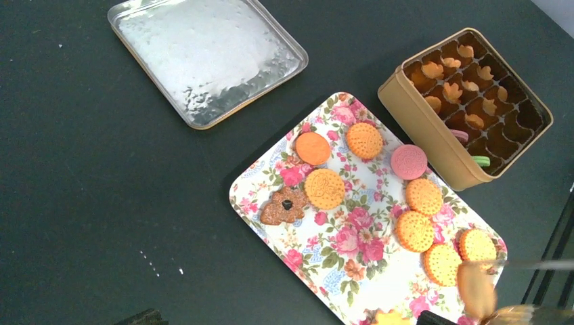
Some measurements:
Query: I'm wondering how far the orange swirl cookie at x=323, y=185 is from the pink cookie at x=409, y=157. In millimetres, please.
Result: 123 mm.
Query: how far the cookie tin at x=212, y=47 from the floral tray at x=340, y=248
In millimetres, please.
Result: 287 mm.
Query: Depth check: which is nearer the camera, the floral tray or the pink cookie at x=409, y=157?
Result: The floral tray.
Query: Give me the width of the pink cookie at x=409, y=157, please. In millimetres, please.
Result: 46 mm.
